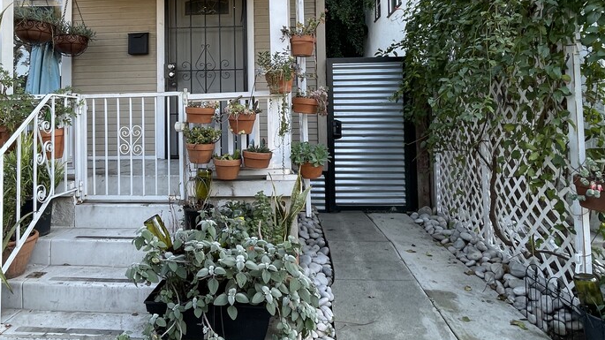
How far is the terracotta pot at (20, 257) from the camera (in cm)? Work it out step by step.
Endpoints: (32, 231), (13, 278)
Real size ~ 35.4 cm
Size in the image = sqrt((32 - 13)**2 + (278 - 231)**2) = 51 px
Focal length ~ 450 px
Distance = focal length * real size / size in the image = 450 * 35.4 / 51 = 312.4 cm
